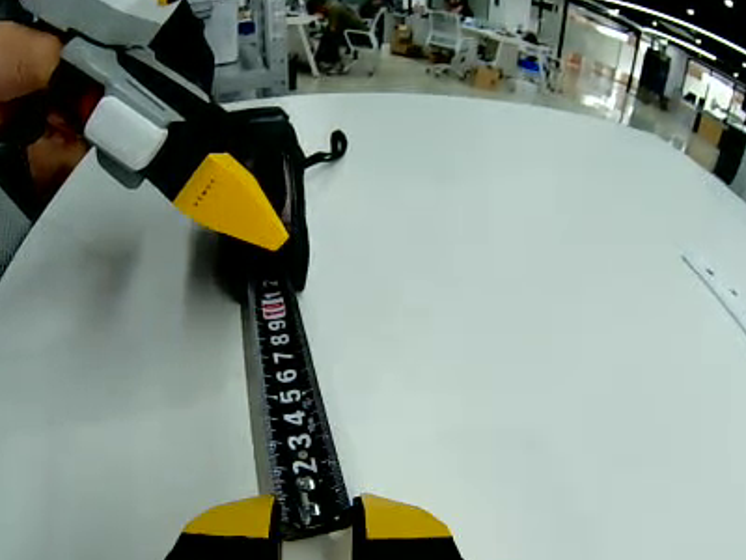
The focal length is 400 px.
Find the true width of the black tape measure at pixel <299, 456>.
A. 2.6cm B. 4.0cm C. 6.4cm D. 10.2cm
A.
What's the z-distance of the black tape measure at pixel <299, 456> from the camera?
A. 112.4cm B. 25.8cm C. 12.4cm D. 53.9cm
C.
